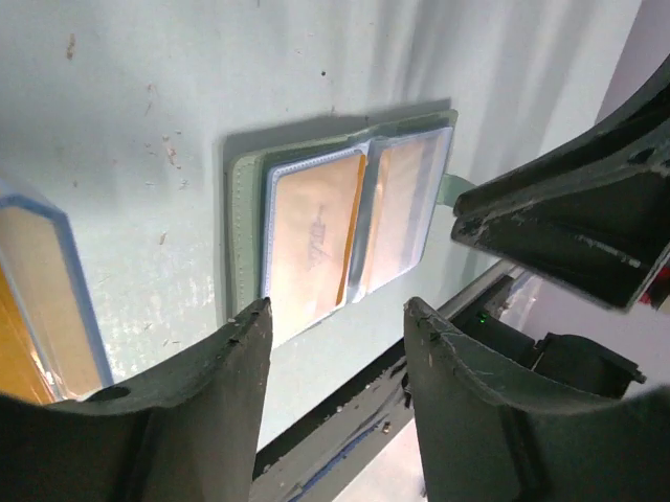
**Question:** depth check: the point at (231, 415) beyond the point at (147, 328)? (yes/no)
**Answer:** no

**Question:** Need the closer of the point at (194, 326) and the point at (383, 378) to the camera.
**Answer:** the point at (194, 326)

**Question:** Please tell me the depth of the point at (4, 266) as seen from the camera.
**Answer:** 0.114m

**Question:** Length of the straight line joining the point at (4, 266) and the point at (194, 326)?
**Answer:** 0.076m

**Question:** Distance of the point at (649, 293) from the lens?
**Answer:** 0.187m

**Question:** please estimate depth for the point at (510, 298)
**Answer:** 0.562m

